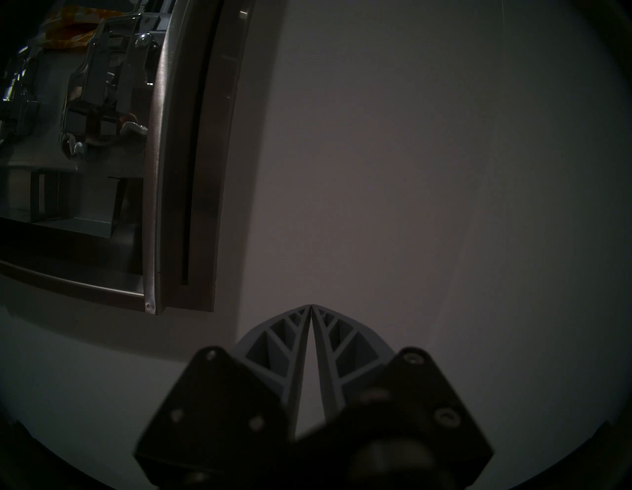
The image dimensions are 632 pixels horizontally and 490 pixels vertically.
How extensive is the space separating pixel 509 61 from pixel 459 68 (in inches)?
3.10

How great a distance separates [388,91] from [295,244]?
16.2cm

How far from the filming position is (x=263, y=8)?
17.4 centimetres

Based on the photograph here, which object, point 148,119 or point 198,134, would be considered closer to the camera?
point 148,119

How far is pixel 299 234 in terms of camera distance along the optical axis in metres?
0.220

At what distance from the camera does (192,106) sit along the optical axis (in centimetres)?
16.1

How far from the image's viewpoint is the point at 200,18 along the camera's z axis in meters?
0.129

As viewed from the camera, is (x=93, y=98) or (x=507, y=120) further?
(x=507, y=120)

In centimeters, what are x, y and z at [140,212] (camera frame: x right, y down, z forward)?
(-11.9, -2.1, 15.5)

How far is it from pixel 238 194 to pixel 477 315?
0.962 feet

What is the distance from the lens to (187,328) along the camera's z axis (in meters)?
0.223

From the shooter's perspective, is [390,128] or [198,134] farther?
[390,128]

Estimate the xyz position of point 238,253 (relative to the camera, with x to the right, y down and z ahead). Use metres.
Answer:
(-0.067, 0.009, 0.217)

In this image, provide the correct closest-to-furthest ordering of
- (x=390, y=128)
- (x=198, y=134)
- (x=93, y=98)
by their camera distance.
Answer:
(x=93, y=98) → (x=198, y=134) → (x=390, y=128)

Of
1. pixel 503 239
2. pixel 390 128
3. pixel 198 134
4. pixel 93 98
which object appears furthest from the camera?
pixel 503 239

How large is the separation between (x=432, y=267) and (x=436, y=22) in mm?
248

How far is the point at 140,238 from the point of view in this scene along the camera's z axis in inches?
6.25

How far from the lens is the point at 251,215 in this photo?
0.693ft

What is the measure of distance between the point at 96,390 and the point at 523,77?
615mm

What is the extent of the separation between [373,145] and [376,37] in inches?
3.96

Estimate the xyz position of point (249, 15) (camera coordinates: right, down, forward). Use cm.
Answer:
(-4.8, -17.6, 15.5)

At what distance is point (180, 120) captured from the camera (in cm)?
14.6

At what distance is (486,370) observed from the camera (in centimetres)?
28.0
